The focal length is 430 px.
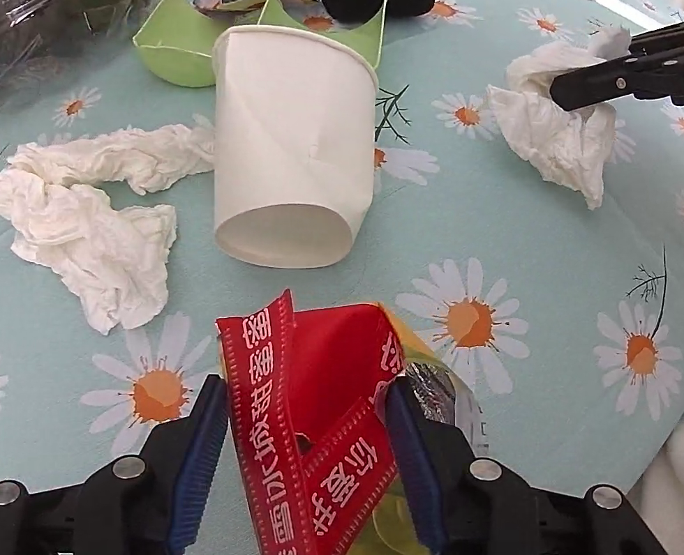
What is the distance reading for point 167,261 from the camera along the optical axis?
7.13 inches

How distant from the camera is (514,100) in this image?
0.186 meters

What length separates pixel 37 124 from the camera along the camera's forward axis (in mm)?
219

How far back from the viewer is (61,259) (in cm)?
16.1

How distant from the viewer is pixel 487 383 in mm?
167

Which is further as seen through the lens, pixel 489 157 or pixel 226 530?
pixel 489 157

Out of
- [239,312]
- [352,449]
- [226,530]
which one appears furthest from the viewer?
[239,312]

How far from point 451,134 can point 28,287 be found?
0.779 ft

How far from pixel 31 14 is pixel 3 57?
0.125 feet

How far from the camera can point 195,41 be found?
23.1 cm

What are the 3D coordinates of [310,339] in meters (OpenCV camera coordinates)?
(-0.009, 0.018, 0.122)

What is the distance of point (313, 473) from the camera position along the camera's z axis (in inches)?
4.01

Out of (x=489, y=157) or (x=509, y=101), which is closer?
(x=509, y=101)

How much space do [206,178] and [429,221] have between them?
11.1 cm

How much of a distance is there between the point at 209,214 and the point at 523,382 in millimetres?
160

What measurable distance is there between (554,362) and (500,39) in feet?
0.807

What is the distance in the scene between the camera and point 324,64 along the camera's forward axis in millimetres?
165

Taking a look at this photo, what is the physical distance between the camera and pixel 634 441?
15.7cm

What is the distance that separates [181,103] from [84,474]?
0.204m

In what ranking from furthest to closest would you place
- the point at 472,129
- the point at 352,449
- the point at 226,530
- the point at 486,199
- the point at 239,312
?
the point at 472,129
the point at 486,199
the point at 239,312
the point at 226,530
the point at 352,449

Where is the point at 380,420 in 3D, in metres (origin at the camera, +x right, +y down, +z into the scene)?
(0.011, 0.040, 0.117)

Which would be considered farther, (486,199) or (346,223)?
(486,199)

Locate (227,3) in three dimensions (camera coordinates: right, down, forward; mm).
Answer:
(-68, -173, 223)
